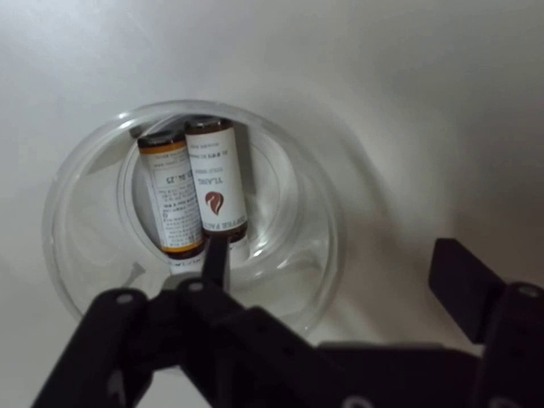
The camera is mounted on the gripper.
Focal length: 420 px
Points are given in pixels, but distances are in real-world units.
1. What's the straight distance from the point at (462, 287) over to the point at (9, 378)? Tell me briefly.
Straight line: 28.4 centimeters.
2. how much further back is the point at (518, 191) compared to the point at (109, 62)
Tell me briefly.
Around 3.7 centimeters deeper.
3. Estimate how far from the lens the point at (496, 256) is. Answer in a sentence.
I'd estimate 25.7 centimeters.
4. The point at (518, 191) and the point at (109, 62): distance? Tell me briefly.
~23.3 centimeters
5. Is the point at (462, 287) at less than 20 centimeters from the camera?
Yes
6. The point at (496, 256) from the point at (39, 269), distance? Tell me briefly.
About 27.5 centimeters, straight-line.
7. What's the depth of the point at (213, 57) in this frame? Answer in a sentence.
It's about 20.8 centimeters away.
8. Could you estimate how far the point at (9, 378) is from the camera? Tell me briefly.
About 27.0 centimeters from the camera.
